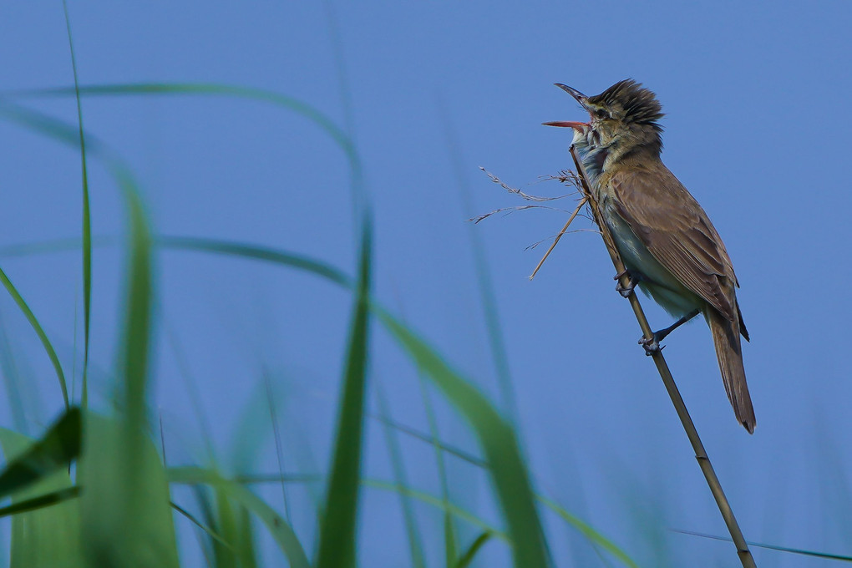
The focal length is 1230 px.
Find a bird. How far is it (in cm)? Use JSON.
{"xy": [661, 227], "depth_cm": 65.1}
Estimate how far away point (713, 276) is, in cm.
63.2
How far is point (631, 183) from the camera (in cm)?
66.9
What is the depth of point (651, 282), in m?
0.667
